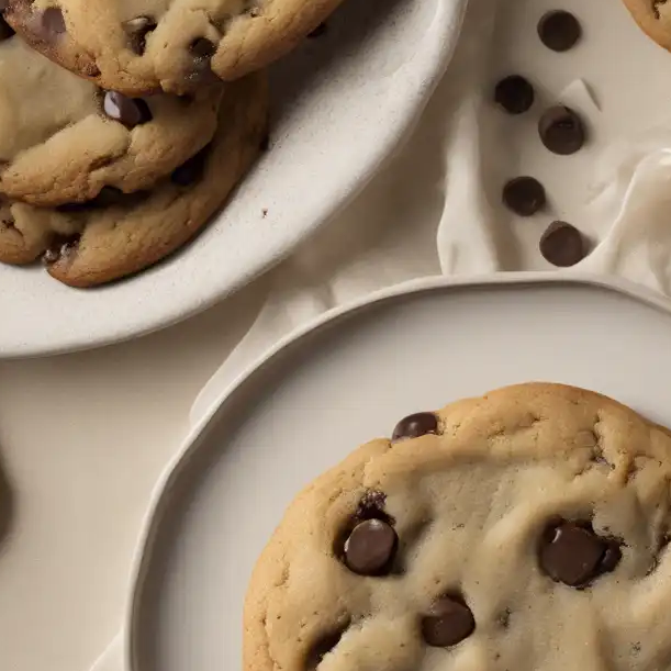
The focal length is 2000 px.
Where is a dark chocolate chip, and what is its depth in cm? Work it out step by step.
Location: (574, 554)
Endpoints: (538, 547), (617, 561)
Span in the image = √((617 - 538)² + (561 - 547)²) = 80 px
Actual span ≈ 1.5 cm
Distance from the camera = focal length · actual span / span in the image = 2000 · 1.5 / 80 = 37.5 cm
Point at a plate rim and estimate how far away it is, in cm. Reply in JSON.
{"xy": [662, 306], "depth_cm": 38.4}
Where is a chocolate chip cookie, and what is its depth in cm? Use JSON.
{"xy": [523, 655], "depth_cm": 37.4}
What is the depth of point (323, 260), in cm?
42.2
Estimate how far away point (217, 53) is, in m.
0.39
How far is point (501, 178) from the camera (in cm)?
42.5
